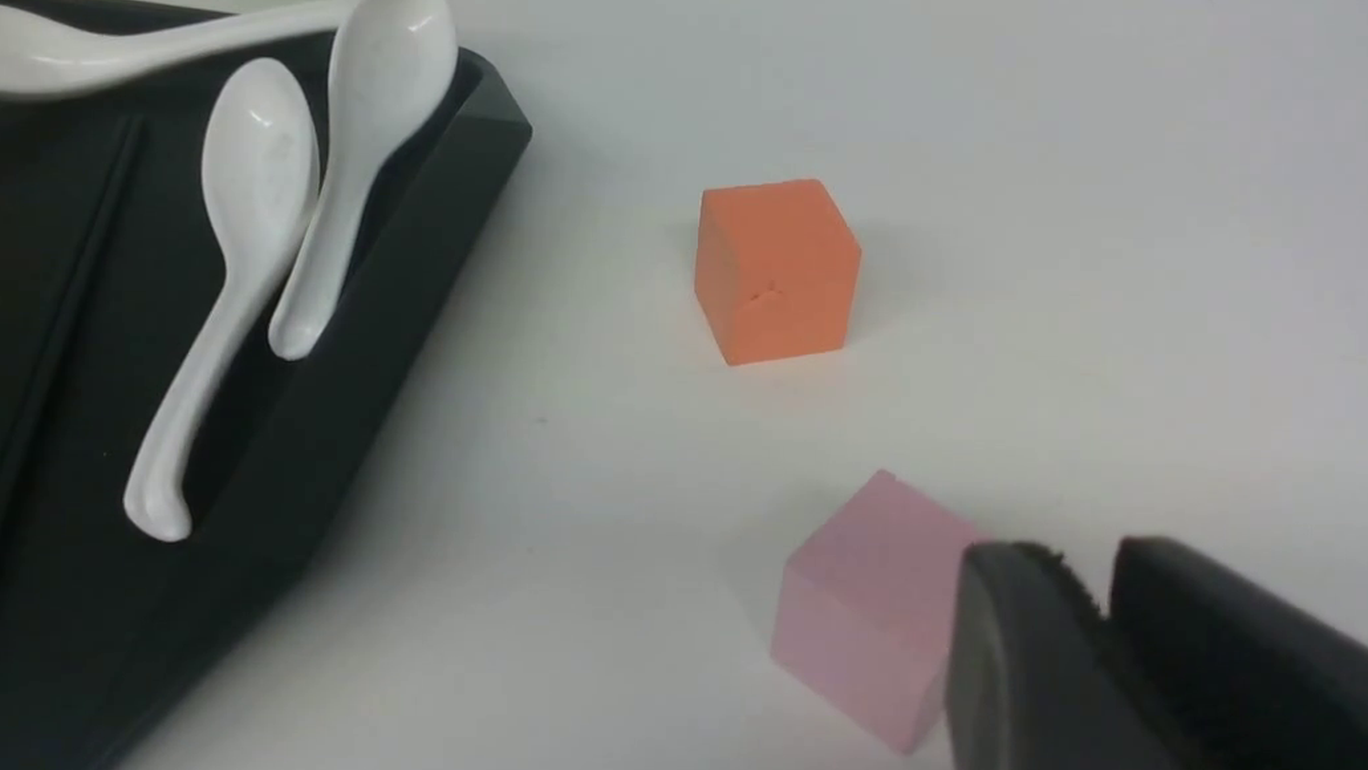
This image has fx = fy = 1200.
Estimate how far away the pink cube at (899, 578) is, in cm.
24.0
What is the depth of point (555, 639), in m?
0.256
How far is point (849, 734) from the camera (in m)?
0.239
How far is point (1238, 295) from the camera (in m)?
0.333
